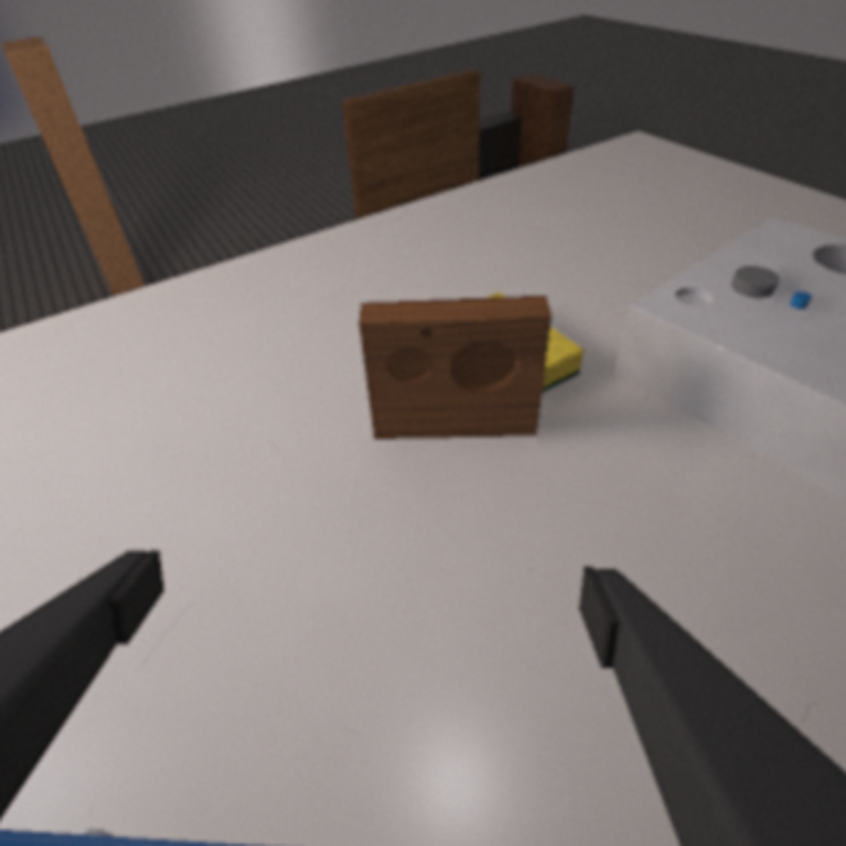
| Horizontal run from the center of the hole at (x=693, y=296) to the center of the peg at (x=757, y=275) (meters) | 0.05 |
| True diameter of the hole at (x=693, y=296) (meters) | 0.03 |
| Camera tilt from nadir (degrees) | 46 |
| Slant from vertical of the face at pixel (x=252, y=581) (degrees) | 90 |
